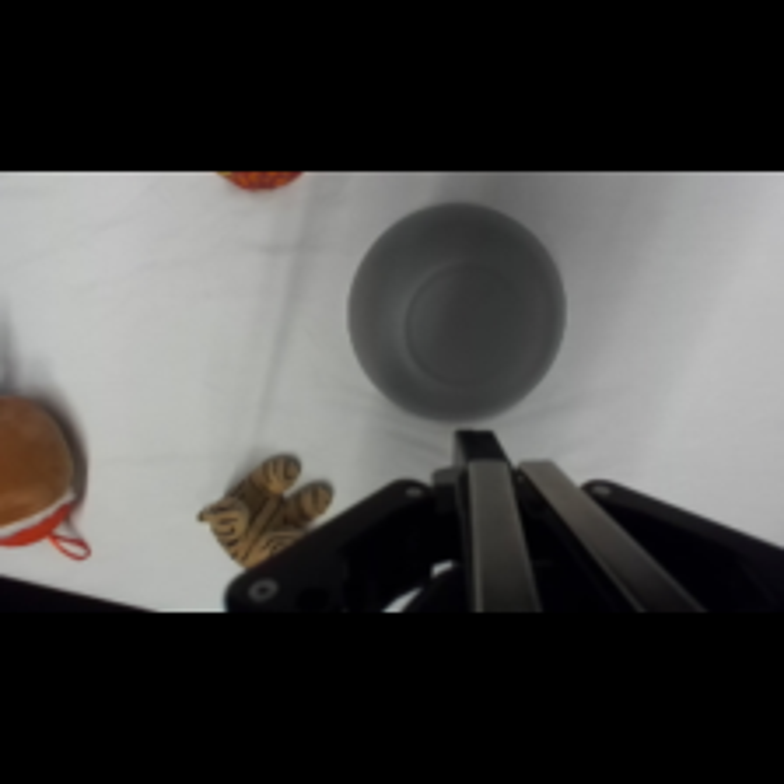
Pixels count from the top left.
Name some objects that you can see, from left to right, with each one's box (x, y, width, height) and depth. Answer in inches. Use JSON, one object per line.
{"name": "brown and red plush toy", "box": [0, 396, 91, 164], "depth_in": 13.0}
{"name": "tiger striped plush toy", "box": [200, 458, 132, 112], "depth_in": 13.8}
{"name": "gray bowl", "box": [350, 203, 217, 217], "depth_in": 11.3}

